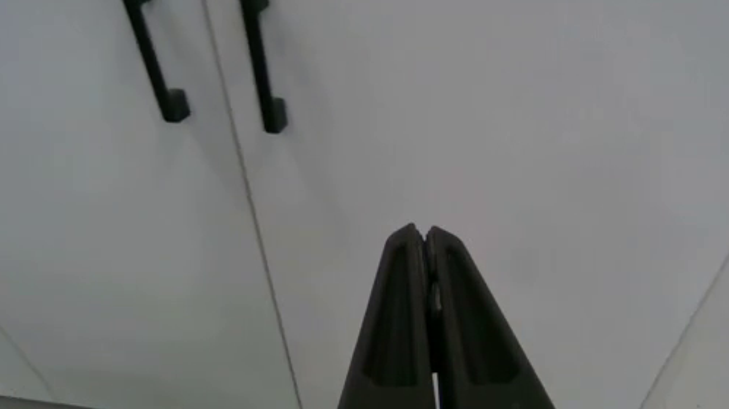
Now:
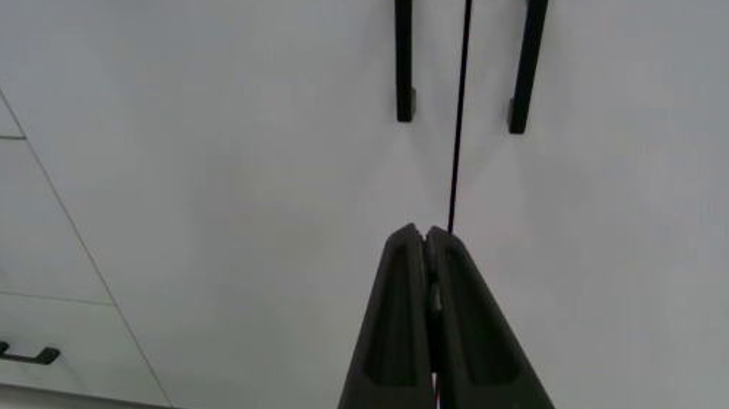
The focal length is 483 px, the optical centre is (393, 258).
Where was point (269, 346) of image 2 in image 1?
[130, 343]
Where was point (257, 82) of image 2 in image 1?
[41, 83]
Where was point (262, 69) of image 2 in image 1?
[41, 70]
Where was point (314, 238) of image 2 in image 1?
[138, 236]
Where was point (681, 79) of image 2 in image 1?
[416, 76]
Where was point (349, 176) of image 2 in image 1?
[151, 174]
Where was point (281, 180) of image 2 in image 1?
[91, 179]
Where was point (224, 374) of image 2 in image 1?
[98, 370]
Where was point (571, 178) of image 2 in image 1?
[348, 175]
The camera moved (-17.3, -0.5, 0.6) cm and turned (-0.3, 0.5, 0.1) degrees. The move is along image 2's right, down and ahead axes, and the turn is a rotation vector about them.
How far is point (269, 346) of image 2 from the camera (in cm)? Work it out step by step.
Match in image 1: (130, 343)
Lens distortion: small
With the camera's turn undone = (130, 343) rotated by (0.3, -0.5, -0.1) degrees = (125, 341)
Shift in x = 125 - 269 = -144 px
Pixels from centre = 125 - 393 = -268 px
Depth = (focal length * move right - pixels from centre * move ahead) / shift = (483 * (-17.3) - (-268) * 0.6) / (-144) = (-8355.9 - (-160.8)) / (-144) = -8195.1 / (-144) = 56.9 cm
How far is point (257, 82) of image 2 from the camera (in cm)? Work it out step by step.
Match in image 1: (41, 83)
Lens distortion: small
With the camera's turn undone = (41, 83) rotated by (0.3, -0.5, -0.1) degrees = (34, 80)
Shift in x = 34 - 257 = -223 px
Pixels from centre = 34 - 393 = -359 px
Depth = (focal length * move right - pixels from centre * move ahead) / shift = (483 * (-17.3) - (-359) * 0.6) / (-223) = (-8355.9 - (-215.4)) / (-223) = -8140.5 / (-223) = 36.5 cm
